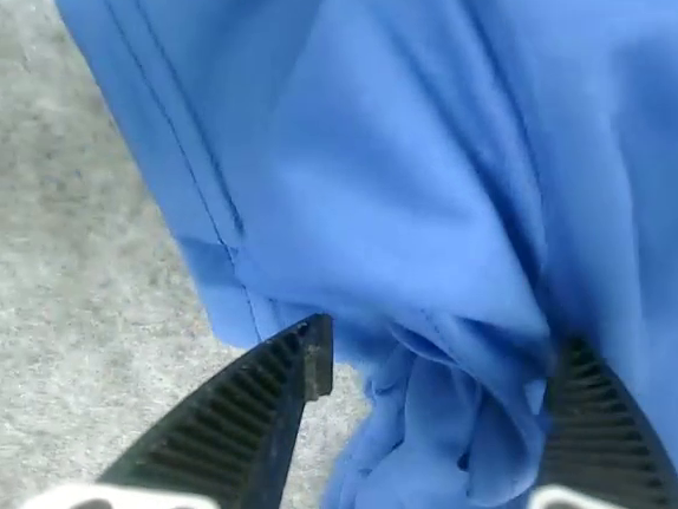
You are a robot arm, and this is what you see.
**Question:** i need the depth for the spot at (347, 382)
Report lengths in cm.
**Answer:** 17.4 cm

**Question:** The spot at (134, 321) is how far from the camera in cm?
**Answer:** 17.0 cm

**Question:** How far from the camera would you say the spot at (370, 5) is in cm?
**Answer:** 10.3 cm

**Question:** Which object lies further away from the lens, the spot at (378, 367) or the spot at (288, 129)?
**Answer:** The spot at (378, 367)

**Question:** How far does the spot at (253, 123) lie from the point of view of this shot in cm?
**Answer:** 11.7 cm

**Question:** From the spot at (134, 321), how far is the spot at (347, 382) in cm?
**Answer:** 7.0 cm

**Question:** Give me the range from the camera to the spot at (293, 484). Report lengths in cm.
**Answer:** 20.1 cm

